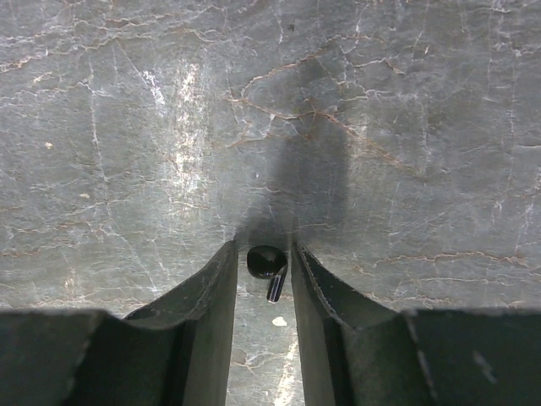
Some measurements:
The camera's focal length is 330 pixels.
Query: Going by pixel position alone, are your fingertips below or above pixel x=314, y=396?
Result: above
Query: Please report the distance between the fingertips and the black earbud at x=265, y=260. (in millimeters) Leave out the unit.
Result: 5
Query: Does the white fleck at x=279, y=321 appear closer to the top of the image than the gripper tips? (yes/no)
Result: no
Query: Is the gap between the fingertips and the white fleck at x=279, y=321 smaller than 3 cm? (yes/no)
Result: no
